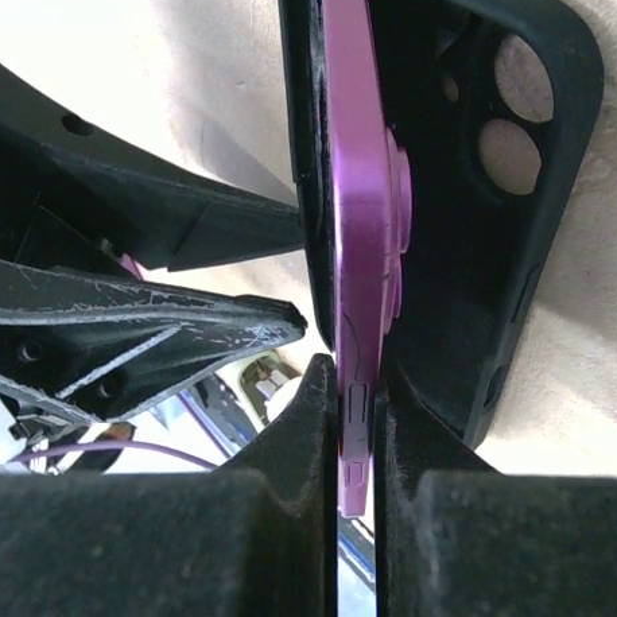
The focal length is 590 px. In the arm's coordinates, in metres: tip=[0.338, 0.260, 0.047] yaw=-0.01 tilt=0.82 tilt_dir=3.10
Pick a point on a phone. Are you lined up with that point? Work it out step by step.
Phone: at (356, 213)
Where the gripper would land if it went straight down: (436, 302)
Error right in the image ≈ 0.019 m (measured in the arm's xy plane; from this camera angle, the point appears left of the landing spot)
Error up in the image ≈ 0.073 m
Image right, in the arm's axes = (cos(yaw), sin(yaw)) = (cos(-0.01), sin(-0.01)) = (1.000, -0.010)
Image up, in the arm's axes = (-sin(yaw), cos(yaw)) = (0.010, 1.000)
Move = error right · image right + error up · image up = 0.019 · (1.000, -0.010) + 0.073 · (0.010, 1.000) = (0.020, 0.073) m
Target = tip + move = (0.338, 0.260) + (0.020, 0.073) = (0.358, 0.333) m
Length of the move = √(0.020² + 0.073²) = 0.076 m
Lined up (within 0.02 m)? 0.076 ≥ 0.02, so no
